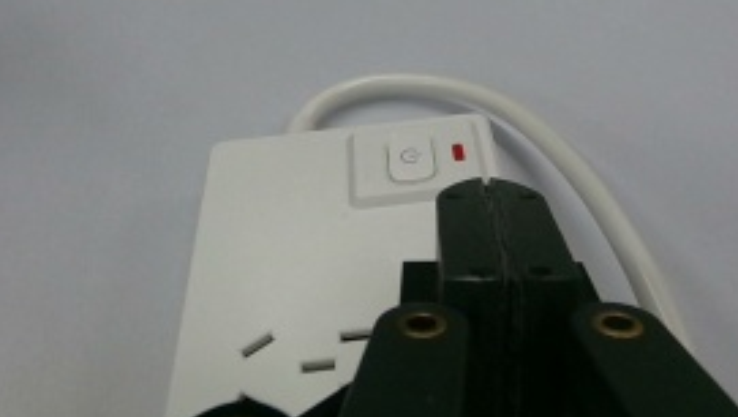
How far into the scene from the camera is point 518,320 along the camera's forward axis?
7.3 centimetres

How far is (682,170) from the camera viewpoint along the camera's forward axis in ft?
0.608

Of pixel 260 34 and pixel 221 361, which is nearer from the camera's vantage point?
pixel 221 361

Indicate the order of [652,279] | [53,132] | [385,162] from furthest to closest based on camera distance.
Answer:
[53,132], [385,162], [652,279]

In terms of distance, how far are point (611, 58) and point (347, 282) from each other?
147 millimetres

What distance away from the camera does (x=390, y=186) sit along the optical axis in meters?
0.163

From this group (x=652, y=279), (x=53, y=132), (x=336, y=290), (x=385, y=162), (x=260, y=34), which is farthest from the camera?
(x=260, y=34)

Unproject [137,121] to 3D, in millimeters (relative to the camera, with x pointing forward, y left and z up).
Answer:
(234, 87, 33)

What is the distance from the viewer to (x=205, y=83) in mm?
243

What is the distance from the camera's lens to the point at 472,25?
0.246 metres

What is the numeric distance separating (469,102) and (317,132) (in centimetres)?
5.8

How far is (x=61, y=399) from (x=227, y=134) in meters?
0.100

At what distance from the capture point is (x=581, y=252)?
173mm

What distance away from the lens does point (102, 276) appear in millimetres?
191

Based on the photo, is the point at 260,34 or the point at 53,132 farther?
the point at 260,34

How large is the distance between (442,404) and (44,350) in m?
0.158

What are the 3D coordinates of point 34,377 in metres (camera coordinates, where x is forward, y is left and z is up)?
(0.173, 0.090, -0.046)

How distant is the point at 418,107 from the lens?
21.7 cm

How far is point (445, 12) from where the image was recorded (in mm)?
254

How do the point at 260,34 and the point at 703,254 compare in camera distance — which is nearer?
the point at 703,254

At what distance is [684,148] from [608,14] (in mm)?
79

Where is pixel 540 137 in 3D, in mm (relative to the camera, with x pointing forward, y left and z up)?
(178, -53, 22)

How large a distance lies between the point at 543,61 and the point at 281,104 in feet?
0.339
